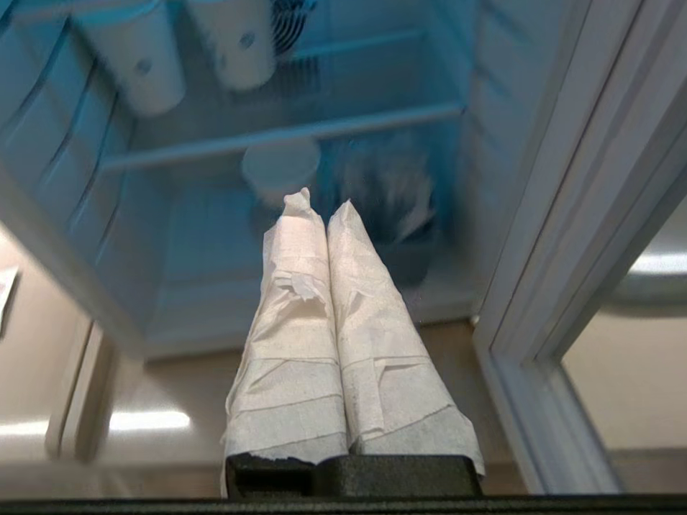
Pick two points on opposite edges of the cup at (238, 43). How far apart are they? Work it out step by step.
True size ≈ 5.7 cm
Edge pixels: (204, 46), (273, 41)
Apparent size = √((273 - 204)² + (46 - 41)²) = 69 px
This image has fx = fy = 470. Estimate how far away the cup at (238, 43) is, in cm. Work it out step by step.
Depth = focal length × true size / apparent size = 470 × 5.7 / 69 = 38.8 cm
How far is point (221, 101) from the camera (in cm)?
43.8
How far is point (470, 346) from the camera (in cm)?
45.5
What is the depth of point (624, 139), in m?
0.20
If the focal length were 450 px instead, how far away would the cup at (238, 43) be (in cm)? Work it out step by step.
Depth = focal length × true size / apparent size = 450 × 5.7 / 69 = 37.2 cm
